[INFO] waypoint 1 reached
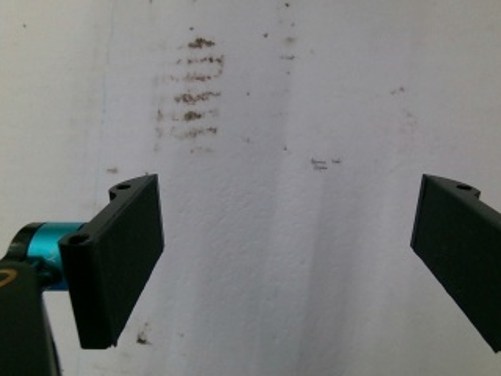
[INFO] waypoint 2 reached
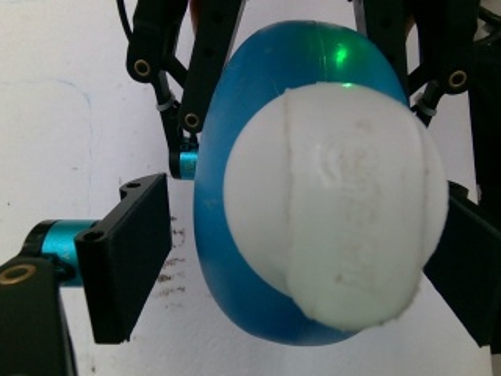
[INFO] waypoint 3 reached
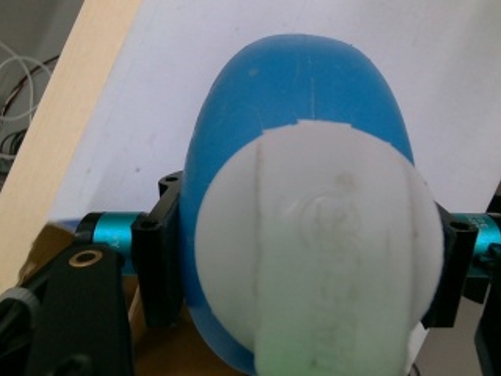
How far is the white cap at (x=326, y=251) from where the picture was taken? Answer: 54 mm.
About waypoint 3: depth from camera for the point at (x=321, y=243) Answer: 54 mm.
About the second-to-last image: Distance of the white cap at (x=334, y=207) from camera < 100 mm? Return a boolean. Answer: True
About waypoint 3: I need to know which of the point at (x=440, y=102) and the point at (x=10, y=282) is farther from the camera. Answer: The point at (x=10, y=282).
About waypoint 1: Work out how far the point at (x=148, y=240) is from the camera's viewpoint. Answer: 99 mm.
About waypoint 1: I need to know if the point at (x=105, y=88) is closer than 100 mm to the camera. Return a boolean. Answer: False
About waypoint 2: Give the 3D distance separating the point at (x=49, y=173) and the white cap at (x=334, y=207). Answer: 284 mm.
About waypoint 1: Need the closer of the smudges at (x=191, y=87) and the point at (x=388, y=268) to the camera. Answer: The point at (x=388, y=268).
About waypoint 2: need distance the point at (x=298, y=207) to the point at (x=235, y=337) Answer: 224 mm.
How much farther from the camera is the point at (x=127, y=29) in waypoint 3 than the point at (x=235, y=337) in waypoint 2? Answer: 204 mm.
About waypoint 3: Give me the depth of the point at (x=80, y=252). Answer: 75 mm.
